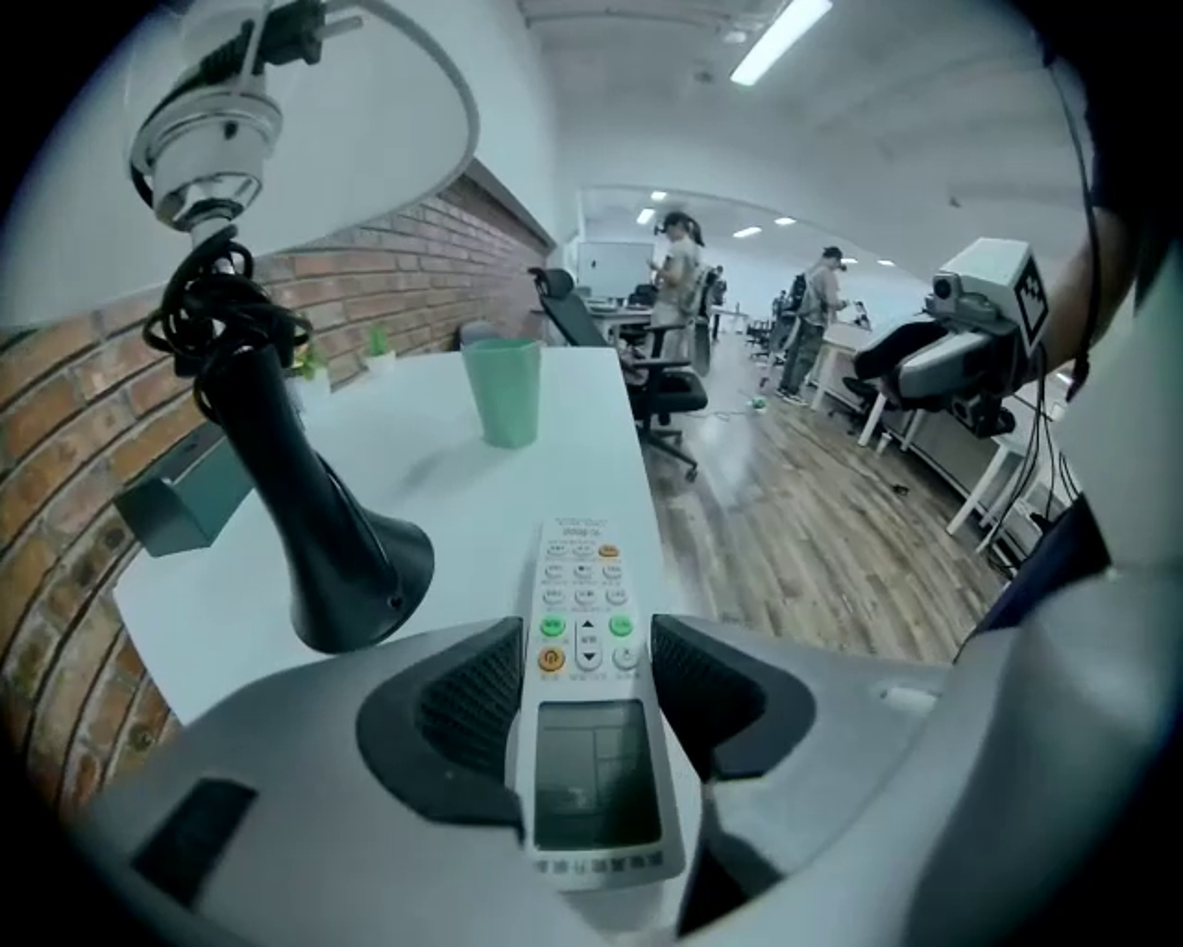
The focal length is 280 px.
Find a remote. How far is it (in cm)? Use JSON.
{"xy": [588, 639], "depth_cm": 10.4}
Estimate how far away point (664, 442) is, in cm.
154.8
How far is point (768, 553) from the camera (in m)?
1.09
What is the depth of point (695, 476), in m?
1.54
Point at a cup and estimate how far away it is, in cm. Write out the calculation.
Location: (501, 391)
Opposite edges: (474, 394), (538, 394)
Size in pixels = 538 − 474 = 64 px
Actual size ≈ 5.7 cm
Depth = focal length × actual size / size in pixels = 280 × 5.7 / 64 = 24.9 cm
